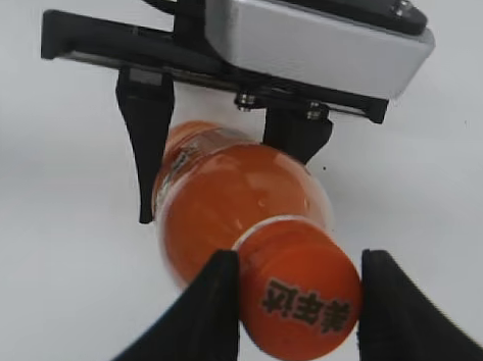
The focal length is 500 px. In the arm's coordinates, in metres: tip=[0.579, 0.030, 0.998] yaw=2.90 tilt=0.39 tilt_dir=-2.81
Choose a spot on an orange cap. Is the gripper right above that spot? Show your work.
Orange cap: pixel (299, 306)
Spot straight below the gripper: (302, 291)
Offset right in the picture ≈ -0.003 m
Offset up in the picture ≈ -0.001 m
Picture right, in the arm's axes = (cos(yaw), sin(yaw)) = (cos(2.90), sin(2.90)) = (-0.971, 0.239)
Picture up, in the arm's axes = (-sin(yaw), cos(yaw)) = (-0.239, -0.971)
Move = offset right × picture right + offset up × picture up = -0.003 × (-0.971, 0.239) + (-0.001) × (-0.239, -0.971) = (0.003, 0.000) m
New position = tip + move = (0.579, 0.030) + (0.003, 0.000) = (0.582, 0.030) m
Length of the move = √(0.003² + 0.000²) = 0.003 m
Lined up (within 0.02 m)? 0.003 < 0.02, so yes
